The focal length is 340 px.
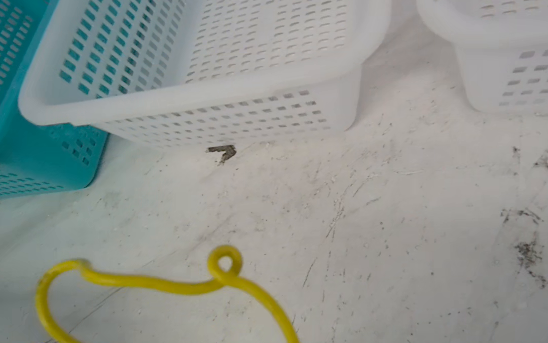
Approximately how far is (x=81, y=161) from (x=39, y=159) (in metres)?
0.042

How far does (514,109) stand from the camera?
0.222 m

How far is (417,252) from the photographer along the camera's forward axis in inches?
8.41

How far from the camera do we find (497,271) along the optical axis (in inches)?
7.48

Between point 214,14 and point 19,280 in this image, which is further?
point 214,14

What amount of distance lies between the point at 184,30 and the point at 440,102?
0.936 feet

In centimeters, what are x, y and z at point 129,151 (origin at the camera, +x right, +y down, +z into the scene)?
(-14.4, -1.5, 37.2)

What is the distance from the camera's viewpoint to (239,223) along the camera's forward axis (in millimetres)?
280

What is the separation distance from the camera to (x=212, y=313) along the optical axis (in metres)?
0.251

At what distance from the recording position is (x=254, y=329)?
0.764ft

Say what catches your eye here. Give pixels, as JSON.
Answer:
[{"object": "yellow cable", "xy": [149, 283]}]

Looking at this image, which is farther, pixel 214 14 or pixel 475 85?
pixel 214 14

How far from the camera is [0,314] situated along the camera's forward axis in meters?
0.336

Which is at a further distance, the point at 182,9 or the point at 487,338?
the point at 182,9

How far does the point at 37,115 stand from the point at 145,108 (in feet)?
0.307

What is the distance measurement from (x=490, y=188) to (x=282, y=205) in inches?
5.92

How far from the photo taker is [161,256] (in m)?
0.294

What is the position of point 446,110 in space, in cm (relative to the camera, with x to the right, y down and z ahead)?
(13.4, -4.3, 25.4)
